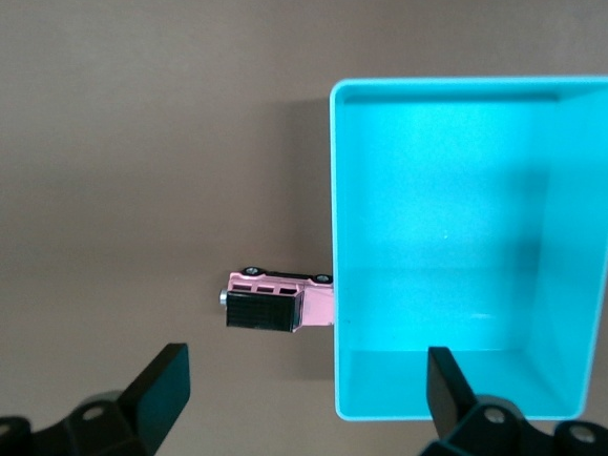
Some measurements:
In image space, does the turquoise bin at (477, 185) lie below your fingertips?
no

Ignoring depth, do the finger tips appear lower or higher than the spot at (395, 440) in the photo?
higher

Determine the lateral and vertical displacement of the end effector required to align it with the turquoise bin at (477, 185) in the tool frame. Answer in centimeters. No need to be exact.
right 15 cm and up 5 cm

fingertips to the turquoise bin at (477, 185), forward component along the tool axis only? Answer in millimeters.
252 mm

